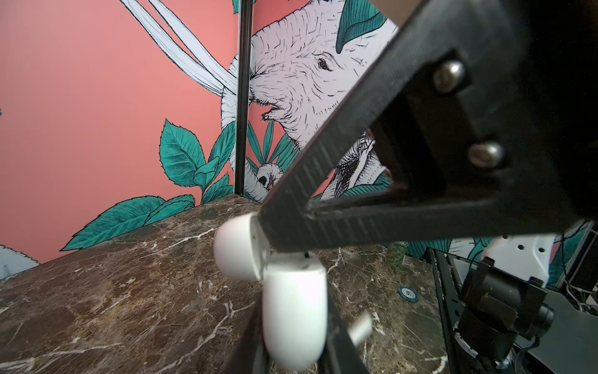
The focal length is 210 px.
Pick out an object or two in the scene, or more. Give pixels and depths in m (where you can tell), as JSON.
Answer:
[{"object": "small blue chip", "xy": [408, 294], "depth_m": 0.450}, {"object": "white charging case", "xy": [291, 291]}]

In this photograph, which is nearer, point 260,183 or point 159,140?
point 159,140

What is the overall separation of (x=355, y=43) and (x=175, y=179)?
0.684 meters

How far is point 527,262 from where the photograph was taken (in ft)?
0.883

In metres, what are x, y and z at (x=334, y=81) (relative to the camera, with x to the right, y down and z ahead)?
(0.135, -0.298, 0.675)

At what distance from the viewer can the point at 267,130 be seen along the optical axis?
831 mm

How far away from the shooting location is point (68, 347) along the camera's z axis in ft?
0.939

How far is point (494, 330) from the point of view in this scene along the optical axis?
30.4 cm

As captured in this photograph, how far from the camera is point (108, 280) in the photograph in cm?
39.4

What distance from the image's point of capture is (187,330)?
0.326 m

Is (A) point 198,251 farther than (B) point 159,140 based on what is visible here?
No

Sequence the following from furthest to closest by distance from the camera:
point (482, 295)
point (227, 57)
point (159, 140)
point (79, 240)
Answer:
point (227, 57)
point (159, 140)
point (79, 240)
point (482, 295)

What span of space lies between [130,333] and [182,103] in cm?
56.0

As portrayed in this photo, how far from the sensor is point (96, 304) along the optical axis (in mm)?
348

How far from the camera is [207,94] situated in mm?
718

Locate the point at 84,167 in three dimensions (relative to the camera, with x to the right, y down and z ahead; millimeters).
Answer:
(-473, -28, 477)

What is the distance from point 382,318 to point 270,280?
1.390 feet

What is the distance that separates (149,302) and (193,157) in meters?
0.457
